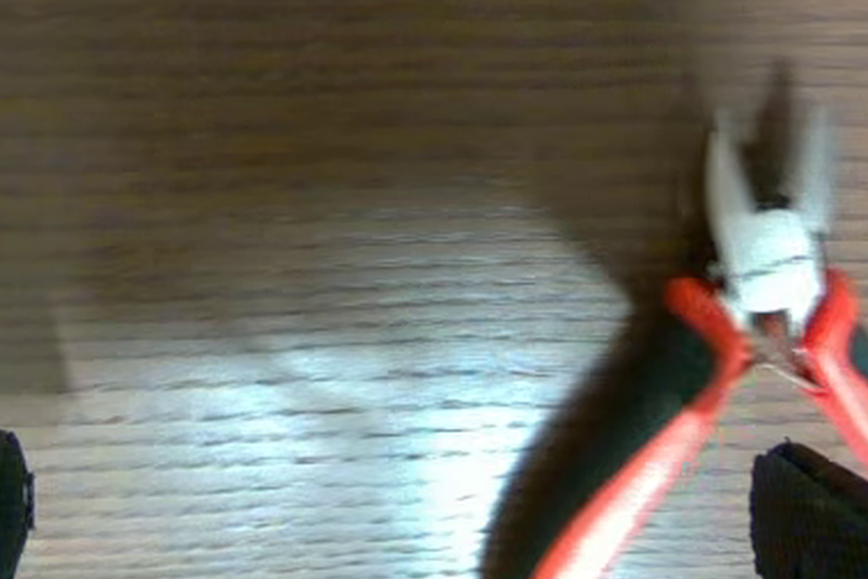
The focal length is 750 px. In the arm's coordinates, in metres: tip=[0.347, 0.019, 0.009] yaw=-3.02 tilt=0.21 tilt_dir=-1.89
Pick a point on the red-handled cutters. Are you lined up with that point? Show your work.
Red-handled cutters: at (777, 269)
Spot straight below the gripper: (374, 396)
Error right in the picture ≈ 0.055 m
Error up in the picture ≈ 0.023 m
Picture right, in the arm's axes = (cos(yaw), sin(yaw)) = (cos(-3.02), sin(-3.02)) = (-0.993, -0.121)
Picture up, in the arm's axes = (-sin(yaw), cos(yaw)) = (0.121, -0.993)
Move = error right × picture right + error up × picture up = 0.055 × (-0.993, -0.121) + 0.023 × (0.121, -0.993) = (-0.052, -0.029) m
Target = tip + move = (0.347, 0.019) + (-0.052, -0.029) = (0.295, -0.010) m
Distance to move = √((-0.052)² + (-0.029)²) = 0.060 m
Lined up (within 0.02 m)? 0.060 ≥ 0.02, so no
